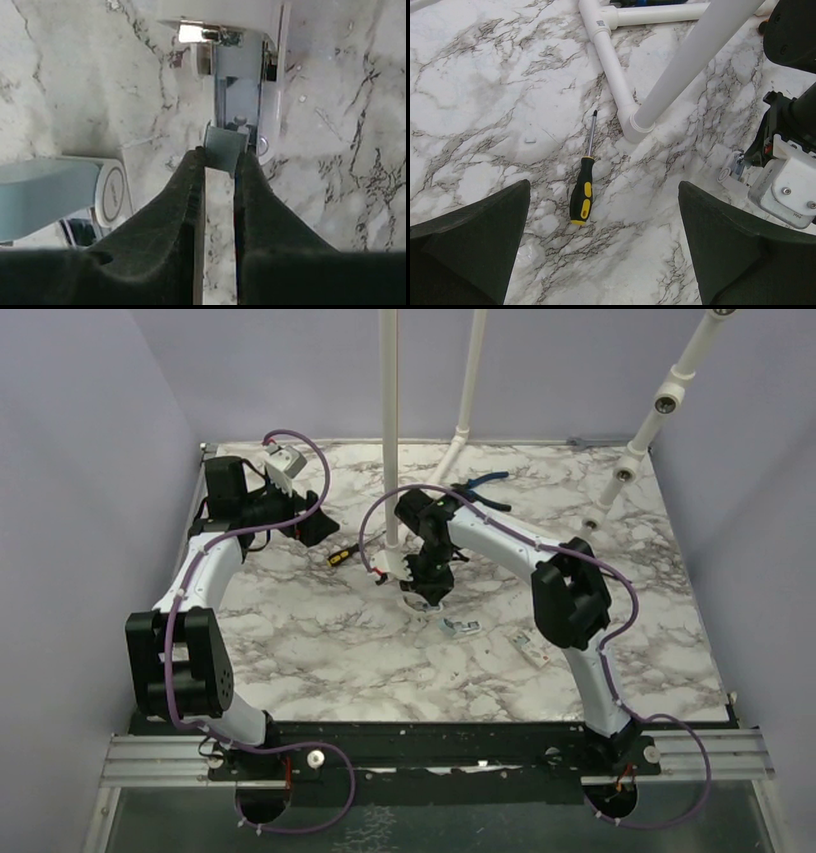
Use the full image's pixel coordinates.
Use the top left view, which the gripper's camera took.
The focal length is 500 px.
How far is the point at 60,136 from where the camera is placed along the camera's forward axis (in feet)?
0.670

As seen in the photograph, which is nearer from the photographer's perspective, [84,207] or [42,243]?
[84,207]

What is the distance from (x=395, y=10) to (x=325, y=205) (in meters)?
0.083

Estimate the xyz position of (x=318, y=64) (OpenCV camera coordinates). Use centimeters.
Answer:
(3.9, -2.9, 16.2)

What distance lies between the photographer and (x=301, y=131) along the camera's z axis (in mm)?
179

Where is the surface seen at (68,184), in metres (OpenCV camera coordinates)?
(-0.043, 0.010, 0.166)

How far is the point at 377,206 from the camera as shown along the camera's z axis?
0.193m

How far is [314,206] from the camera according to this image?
199mm

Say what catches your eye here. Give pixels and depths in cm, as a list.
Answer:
- stapler (237, 81): 14.8 cm

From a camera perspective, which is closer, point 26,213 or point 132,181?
point 26,213

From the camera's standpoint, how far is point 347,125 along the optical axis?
17.4cm

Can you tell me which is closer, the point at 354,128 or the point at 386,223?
the point at 354,128

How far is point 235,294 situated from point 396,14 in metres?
0.150

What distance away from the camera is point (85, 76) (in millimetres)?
184

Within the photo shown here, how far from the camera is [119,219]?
0.207 m

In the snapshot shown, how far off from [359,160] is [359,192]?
0.015m

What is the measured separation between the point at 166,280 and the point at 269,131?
0.110 metres

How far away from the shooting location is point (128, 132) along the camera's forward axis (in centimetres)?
19.6
